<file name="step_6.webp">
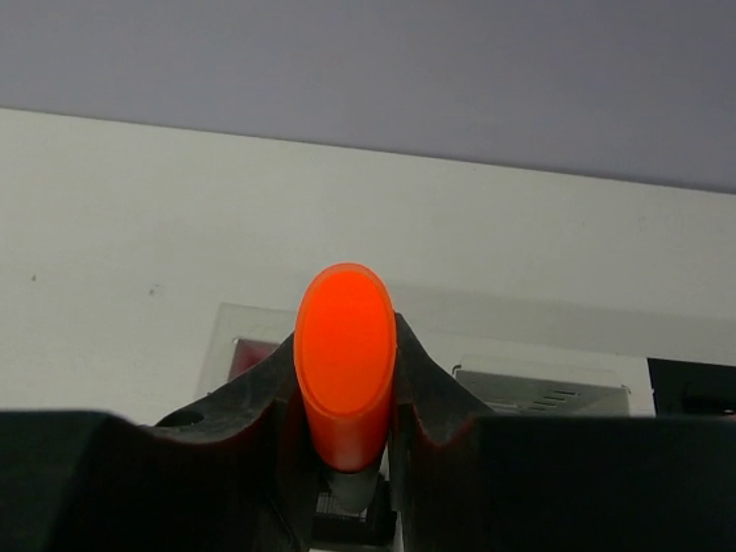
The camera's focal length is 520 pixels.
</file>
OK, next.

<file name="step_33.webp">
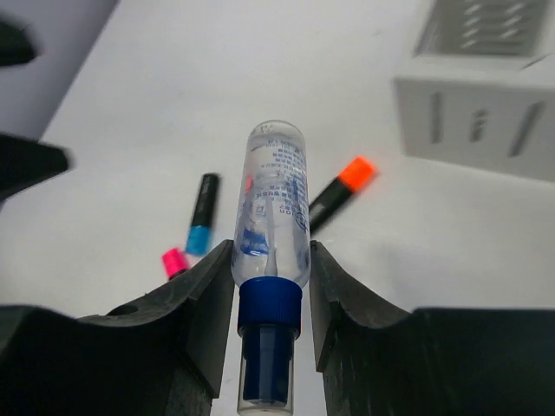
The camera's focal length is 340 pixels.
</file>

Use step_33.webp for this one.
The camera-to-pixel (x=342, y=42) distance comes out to 44.0 centimetres.
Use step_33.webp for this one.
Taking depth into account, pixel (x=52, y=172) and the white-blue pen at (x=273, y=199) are 13.7 centimetres apart.
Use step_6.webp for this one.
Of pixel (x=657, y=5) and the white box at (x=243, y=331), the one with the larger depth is pixel (x=657, y=5).
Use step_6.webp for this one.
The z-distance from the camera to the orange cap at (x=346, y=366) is 9.4 centimetres.
